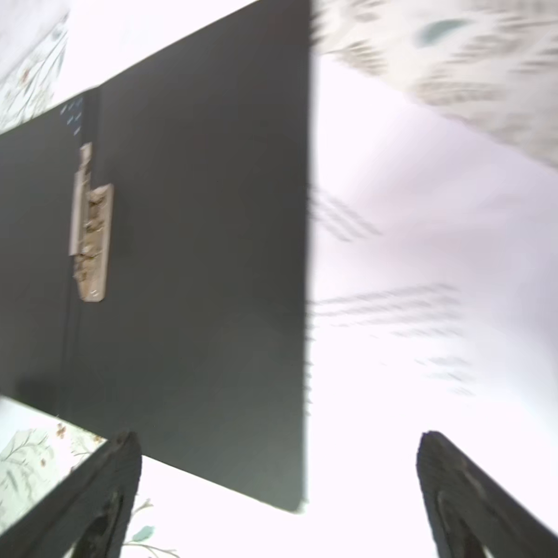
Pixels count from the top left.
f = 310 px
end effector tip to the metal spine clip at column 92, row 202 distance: 29.0 cm
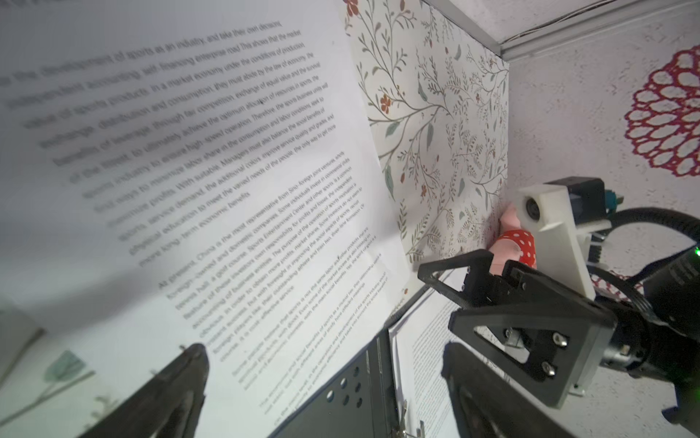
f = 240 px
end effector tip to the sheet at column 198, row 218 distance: 8.7 cm
